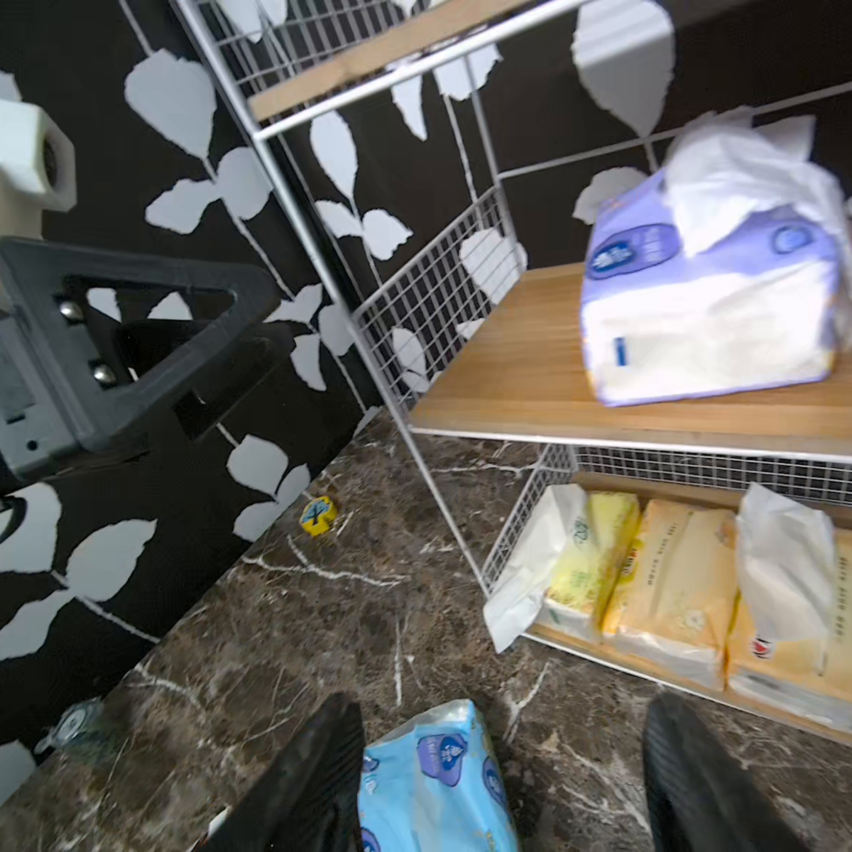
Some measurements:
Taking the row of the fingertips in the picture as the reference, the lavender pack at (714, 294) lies above it.
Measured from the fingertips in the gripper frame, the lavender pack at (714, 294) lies 3.3 inches to the right, 2.0 inches up and 5.1 inches forward.
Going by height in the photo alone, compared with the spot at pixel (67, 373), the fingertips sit lower.
